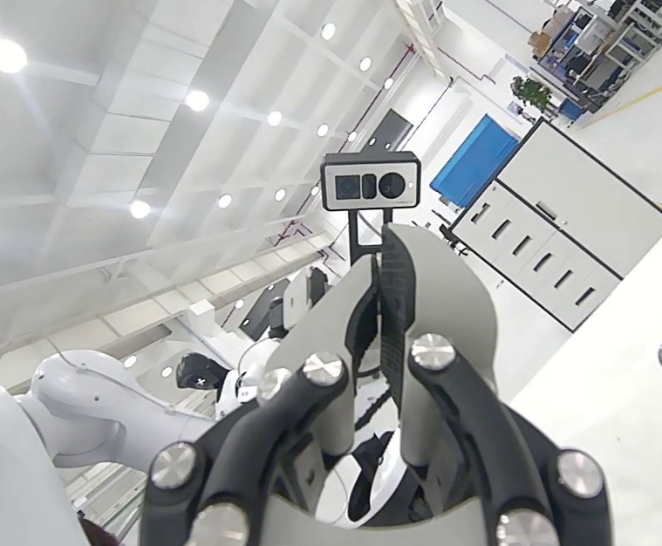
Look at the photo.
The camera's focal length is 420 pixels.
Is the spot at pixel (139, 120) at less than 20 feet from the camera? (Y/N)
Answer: Y
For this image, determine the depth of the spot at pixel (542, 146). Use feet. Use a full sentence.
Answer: Looking through the camera, the spot at pixel (542, 146) is about 6.4 feet away.
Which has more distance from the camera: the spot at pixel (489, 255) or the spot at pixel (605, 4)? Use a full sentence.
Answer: Between the spot at pixel (605, 4) and the spot at pixel (489, 255), the object deeper in the scene is the spot at pixel (605, 4).
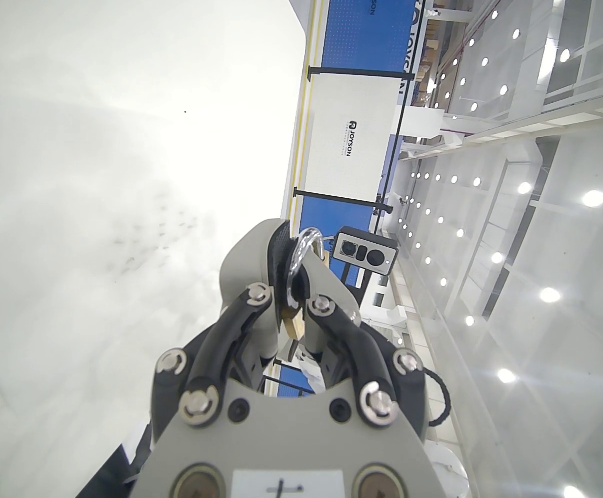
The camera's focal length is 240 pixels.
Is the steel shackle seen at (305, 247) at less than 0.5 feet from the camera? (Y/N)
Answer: Y
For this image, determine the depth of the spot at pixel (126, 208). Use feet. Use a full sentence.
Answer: Looking through the camera, the spot at pixel (126, 208) is about 0.6 feet away.
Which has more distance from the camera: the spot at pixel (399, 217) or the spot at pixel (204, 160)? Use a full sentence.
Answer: Between the spot at pixel (204, 160) and the spot at pixel (399, 217), the object deeper in the scene is the spot at pixel (399, 217).
